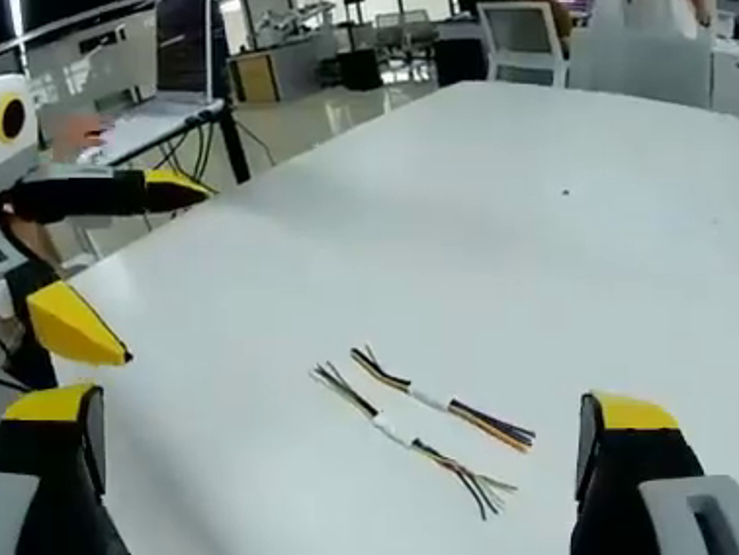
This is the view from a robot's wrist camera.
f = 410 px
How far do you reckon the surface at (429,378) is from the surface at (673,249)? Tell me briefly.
12.2 inches or so.
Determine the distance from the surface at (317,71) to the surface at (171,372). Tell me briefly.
~206.8 inches
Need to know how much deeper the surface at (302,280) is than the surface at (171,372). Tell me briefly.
Estimated 3.7 inches.
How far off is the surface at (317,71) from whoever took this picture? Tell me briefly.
Roughly 189.3 inches.
